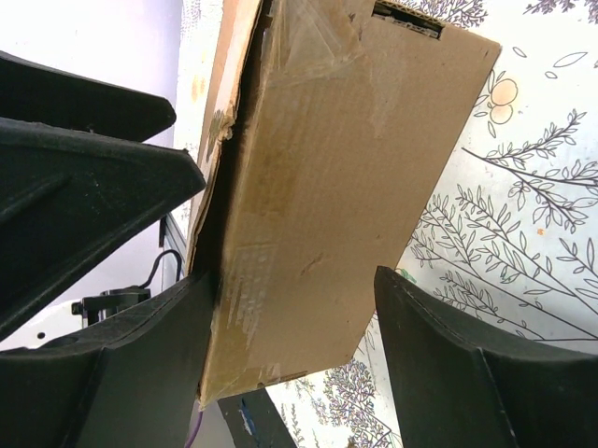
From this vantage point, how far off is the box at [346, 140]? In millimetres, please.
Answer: Roughly 125 millimetres from the viewpoint.
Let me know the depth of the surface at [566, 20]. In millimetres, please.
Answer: About 118 millimetres.
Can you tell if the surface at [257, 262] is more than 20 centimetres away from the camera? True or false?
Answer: False
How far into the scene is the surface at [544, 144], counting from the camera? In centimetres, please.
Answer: I'd estimate 12.5 centimetres.
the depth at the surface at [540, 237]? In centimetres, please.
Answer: It's roughly 12.7 centimetres from the lens.
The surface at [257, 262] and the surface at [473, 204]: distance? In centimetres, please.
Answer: roughly 9.0 centimetres
